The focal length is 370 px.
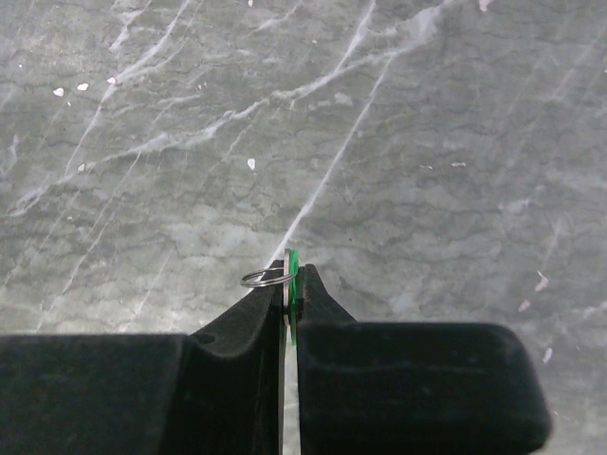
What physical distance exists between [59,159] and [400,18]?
0.18 metres

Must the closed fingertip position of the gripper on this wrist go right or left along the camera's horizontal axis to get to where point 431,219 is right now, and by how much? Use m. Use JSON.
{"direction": "right", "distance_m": 0.064}

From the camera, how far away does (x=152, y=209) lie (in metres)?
0.18

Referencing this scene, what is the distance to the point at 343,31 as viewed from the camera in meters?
0.18

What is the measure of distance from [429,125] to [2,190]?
8.07 inches

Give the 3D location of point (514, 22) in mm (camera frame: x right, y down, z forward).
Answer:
(102, -102, 185)

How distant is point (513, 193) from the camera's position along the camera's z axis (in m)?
0.19

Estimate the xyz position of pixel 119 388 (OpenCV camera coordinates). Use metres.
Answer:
(-0.016, 0.014, 0.031)

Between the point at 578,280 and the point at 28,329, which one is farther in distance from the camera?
the point at 578,280

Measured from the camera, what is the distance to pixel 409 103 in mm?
184

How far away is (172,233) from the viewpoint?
0.587 ft

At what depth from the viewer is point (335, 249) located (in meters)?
0.19

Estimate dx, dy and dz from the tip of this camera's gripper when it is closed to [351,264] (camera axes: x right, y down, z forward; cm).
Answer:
(2.4, 0.3, 3.8)

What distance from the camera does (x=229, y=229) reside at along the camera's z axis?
18.1cm

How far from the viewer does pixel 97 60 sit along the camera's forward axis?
170 millimetres

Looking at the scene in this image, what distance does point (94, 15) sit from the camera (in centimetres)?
16.8

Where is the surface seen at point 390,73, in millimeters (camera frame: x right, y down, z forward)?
(39, -74, 182)

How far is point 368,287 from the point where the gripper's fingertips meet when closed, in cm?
5.4

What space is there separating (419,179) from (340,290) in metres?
0.07

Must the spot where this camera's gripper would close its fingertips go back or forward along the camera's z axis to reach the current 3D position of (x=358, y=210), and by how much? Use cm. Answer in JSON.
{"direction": "forward", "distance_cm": 3.6}

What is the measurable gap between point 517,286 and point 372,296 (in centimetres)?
7.9

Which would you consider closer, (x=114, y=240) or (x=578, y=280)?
(x=114, y=240)

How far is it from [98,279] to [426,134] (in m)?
0.17

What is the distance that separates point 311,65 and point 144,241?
0.12 metres
